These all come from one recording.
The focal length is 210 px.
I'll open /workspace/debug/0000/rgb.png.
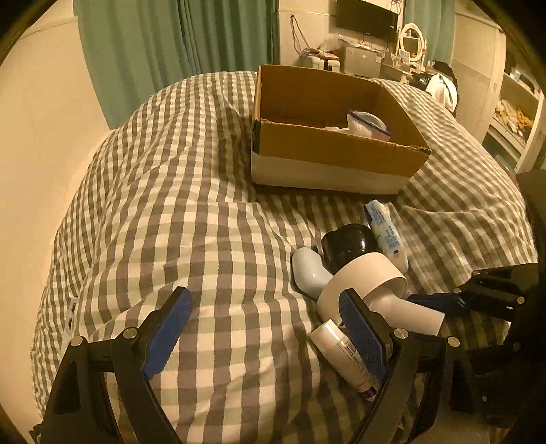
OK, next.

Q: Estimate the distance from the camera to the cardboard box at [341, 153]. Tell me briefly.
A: Looks like 20.0cm.
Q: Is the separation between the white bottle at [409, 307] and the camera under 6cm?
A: no
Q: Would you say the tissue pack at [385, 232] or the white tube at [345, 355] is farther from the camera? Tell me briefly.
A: The tissue pack is the more distant one.
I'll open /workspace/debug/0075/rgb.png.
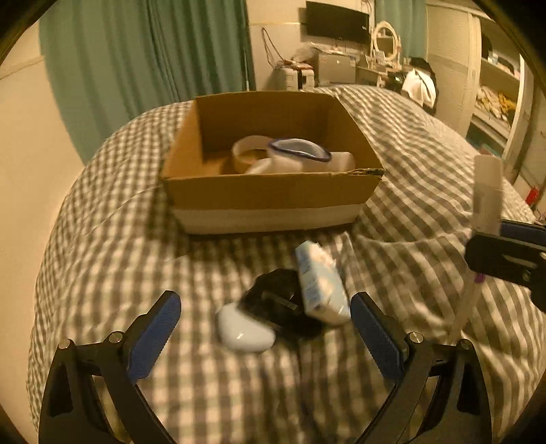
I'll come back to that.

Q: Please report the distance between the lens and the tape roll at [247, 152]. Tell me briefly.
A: Looks like 34.1cm.
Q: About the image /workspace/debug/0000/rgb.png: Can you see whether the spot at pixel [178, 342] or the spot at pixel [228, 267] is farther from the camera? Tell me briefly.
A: It's the spot at pixel [228, 267].
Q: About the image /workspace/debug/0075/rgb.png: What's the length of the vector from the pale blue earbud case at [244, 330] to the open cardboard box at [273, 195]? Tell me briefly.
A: It's about 12.3cm.
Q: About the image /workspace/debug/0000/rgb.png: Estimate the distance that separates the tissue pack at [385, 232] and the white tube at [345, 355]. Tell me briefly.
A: 12.2cm or so.
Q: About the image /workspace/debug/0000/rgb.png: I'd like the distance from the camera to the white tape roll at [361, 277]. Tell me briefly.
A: About 13.5cm.
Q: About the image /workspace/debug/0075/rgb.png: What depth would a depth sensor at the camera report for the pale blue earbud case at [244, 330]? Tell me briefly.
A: The pale blue earbud case at [244, 330] sits about 16.5cm away.
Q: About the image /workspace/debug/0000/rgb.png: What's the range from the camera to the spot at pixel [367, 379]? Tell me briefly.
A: Maybe 10.1cm.
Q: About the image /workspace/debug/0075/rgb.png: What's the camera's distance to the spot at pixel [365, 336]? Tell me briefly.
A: About 8.8cm from the camera.
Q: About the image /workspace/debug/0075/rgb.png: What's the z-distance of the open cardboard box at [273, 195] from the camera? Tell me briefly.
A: 19.2cm.
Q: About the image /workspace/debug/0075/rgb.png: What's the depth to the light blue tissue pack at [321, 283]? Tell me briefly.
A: Depth: 16.4cm.
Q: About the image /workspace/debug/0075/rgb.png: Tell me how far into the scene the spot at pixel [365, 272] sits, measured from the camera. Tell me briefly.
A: I'd say 19.7cm.
